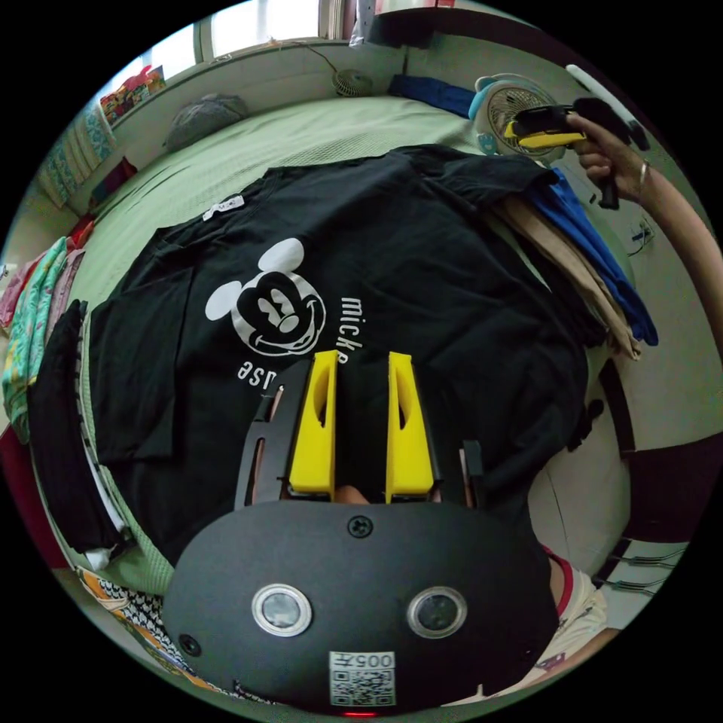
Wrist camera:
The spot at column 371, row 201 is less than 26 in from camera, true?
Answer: yes
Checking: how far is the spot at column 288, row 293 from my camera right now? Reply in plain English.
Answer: Looking through the camera, the spot at column 288, row 293 is about 234 mm away.
